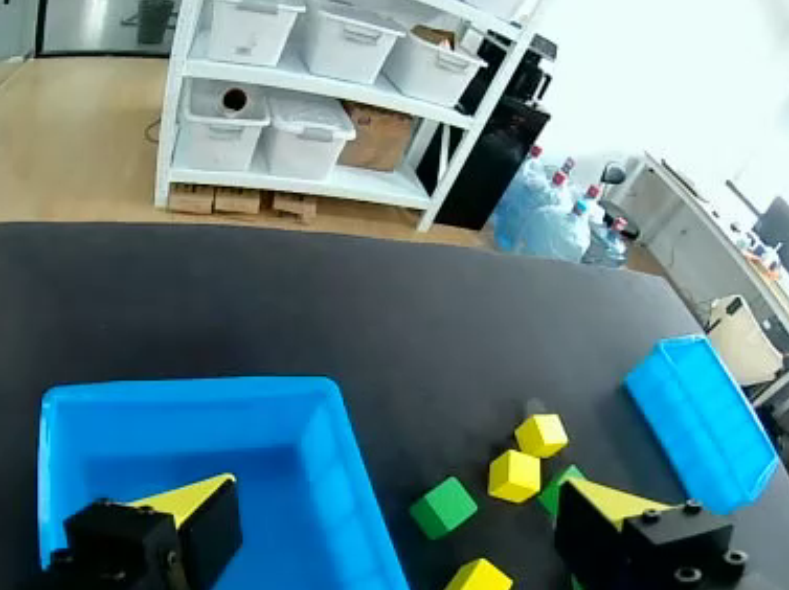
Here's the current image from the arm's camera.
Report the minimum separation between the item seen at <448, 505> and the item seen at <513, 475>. Around 0.037 m.
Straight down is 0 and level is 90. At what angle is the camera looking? Around 51°.
